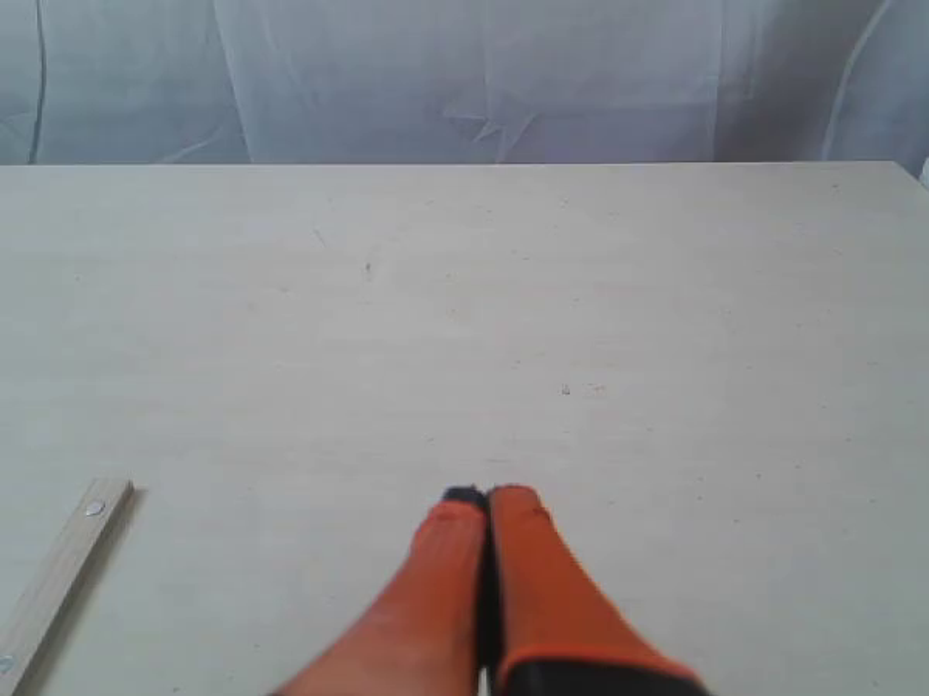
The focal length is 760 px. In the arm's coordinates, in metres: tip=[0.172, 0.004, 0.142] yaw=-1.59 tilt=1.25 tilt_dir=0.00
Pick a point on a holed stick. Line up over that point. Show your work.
Holed stick: at (61, 591)
Spot straight below the gripper: below the picture
Offset right in the picture ≈ -0.181 m
Offset up in the picture ≈ 0.106 m
Picture right, in the arm's axes = (cos(yaw), sin(yaw)) = (cos(-1.59), sin(-1.59)) = (-0.019, -1.000)
Picture up, in the arm's axes = (-sin(yaw), cos(yaw)) = (1.000, -0.019)
Move = offset right · picture right + offset up · picture up = -0.181 · (-0.019, -1.000) + 0.106 · (1.000, -0.019) = (0.109, 0.179) m
New position = tip + move = (0.172, 0.004) + (0.109, 0.179) = (0.281, 0.183) m
Distance to move = √(0.109² + 0.179²) = 0.210 m
Lined up already (within 0.02 m)? 0.210 ≥ 0.02, so no
